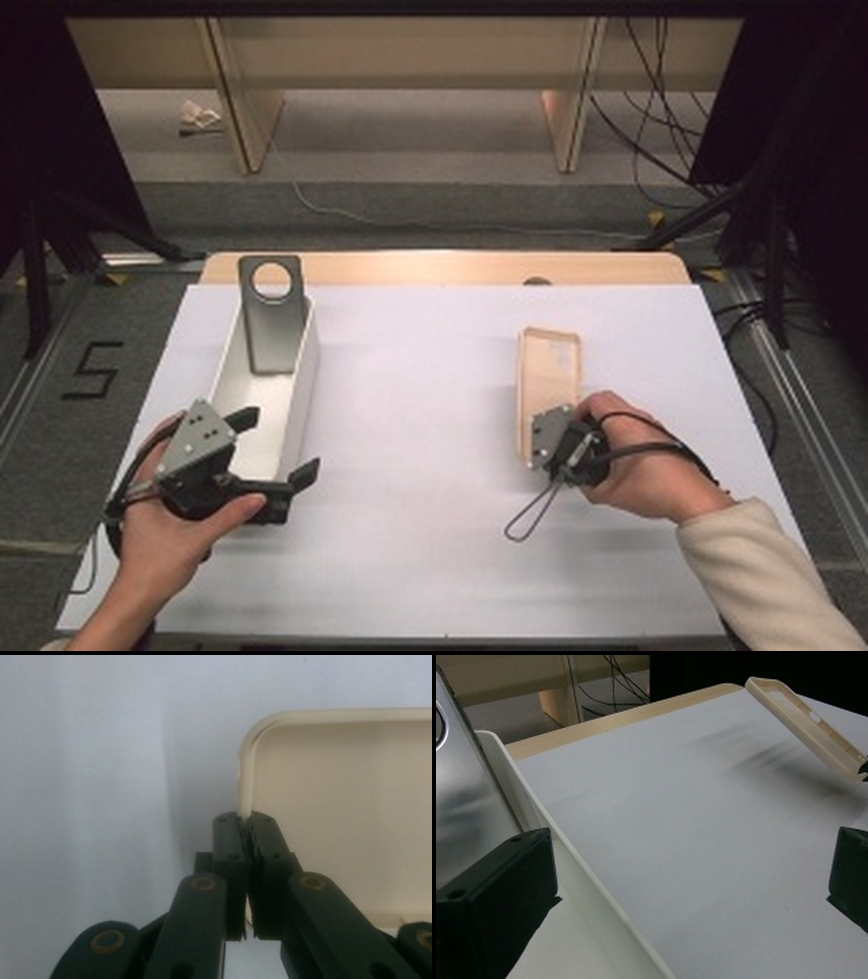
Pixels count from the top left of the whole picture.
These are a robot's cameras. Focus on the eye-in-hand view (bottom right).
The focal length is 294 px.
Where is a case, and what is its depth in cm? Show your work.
Location: (805, 727)
Edges: (751, 676), (865, 777)
Size in the image = √((865 − 751)² + (777 − 676)²) = 152 px
Physical size ≈ 16.7 cm
Depth = focal length × physical size ÷ size in the image = 294 × 16.7 ÷ 152 = 32.3 cm
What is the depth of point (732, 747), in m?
0.43
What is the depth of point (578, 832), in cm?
29.1
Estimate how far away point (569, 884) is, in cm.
21.2
